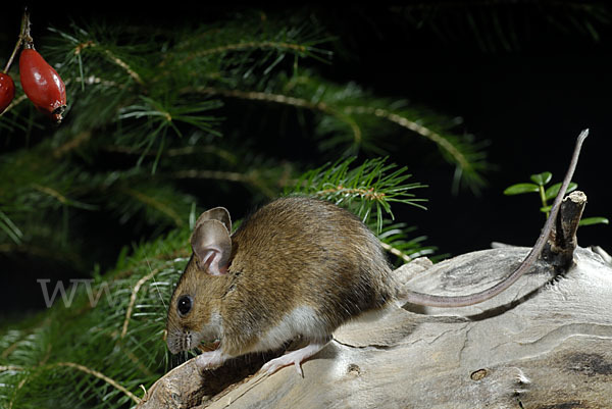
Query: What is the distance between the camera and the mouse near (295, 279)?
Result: ~0.320 m.
